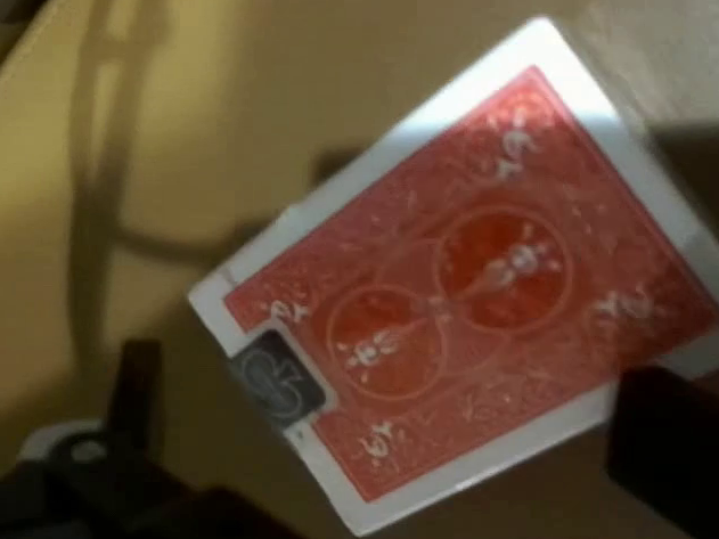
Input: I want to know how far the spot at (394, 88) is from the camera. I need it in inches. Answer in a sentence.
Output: The camera depth at the spot at (394, 88) is 7.9 inches.
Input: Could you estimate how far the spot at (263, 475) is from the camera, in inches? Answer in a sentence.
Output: The spot at (263, 475) sits 9.7 inches from the camera.
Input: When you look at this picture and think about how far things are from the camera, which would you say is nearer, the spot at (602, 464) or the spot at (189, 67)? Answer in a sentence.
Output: Between the spot at (602, 464) and the spot at (189, 67), the lens is nearest to the spot at (602, 464).
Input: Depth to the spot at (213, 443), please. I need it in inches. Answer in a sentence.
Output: The distance from the camera to the spot at (213, 443) comes out to 10.0 inches.
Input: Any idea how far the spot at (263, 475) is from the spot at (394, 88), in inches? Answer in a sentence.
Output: A string stretched from the spot at (263, 475) to the spot at (394, 88) would measure 4.7 inches.
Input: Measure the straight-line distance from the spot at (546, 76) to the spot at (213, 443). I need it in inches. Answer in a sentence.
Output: The straight-line distance between the spot at (546, 76) and the spot at (213, 443) is 5.9 inches.
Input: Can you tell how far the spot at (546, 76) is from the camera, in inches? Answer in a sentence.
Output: In camera coordinates, the spot at (546, 76) has a depth of 6.5 inches.
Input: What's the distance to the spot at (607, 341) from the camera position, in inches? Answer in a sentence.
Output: The camera is separated from the spot at (607, 341) by 6.7 inches.
